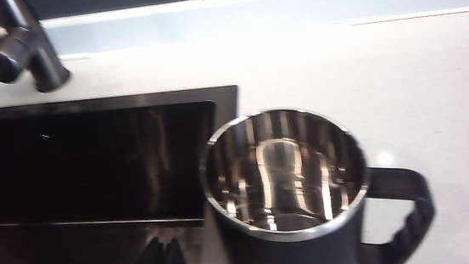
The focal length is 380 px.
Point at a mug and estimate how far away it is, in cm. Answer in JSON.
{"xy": [288, 182], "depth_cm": 23.6}
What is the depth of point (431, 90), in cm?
36.8
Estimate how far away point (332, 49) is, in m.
0.450
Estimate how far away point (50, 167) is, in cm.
49.8
